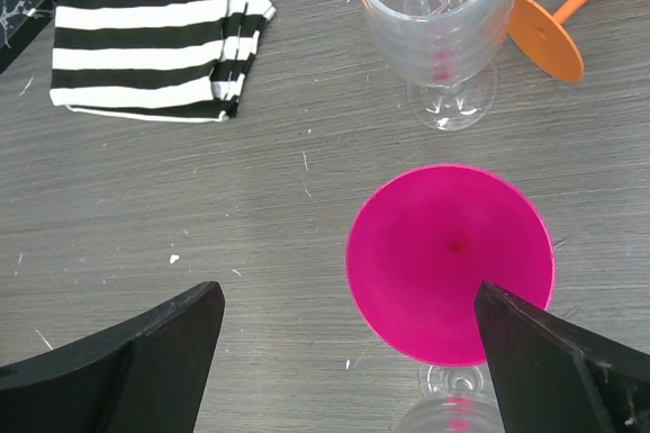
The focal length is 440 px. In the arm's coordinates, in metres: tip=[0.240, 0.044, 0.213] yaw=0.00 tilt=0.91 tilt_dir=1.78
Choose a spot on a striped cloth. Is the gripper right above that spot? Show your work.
Striped cloth: at (155, 38)
Going straight down, the gripper lands at: (377, 279)
Offset right in the picture ≈ -0.231 m
Offset up in the picture ≈ 0.199 m
Picture right, in the arm's axes = (cos(yaw), sin(yaw)) = (cos(0.00), sin(0.00)) = (1.000, 0.000)
Picture up, in the arm's axes = (-sin(yaw), cos(yaw)) = (0.000, 1.000)
Move = offset right × picture right + offset up × picture up = -0.231 × (1.000, 0.000) + 0.199 × (0.000, 1.000) = (-0.231, 0.199) m
New position = tip + move = (0.240, 0.044) + (-0.231, 0.199) = (0.009, 0.243) m
Distance to move = √((-0.231)² + 0.199²) = 0.305 m
Lined up (within 0.02 m)? 0.305 ≥ 0.02, so no
